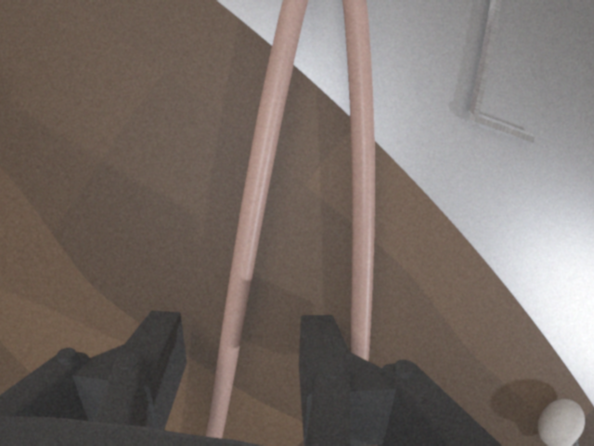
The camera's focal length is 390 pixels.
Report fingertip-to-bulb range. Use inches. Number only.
4.9
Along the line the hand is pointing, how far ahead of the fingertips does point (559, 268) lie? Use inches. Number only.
0.2
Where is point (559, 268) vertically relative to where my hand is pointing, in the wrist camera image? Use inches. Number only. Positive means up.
0.7
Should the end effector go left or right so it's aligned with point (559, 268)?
right
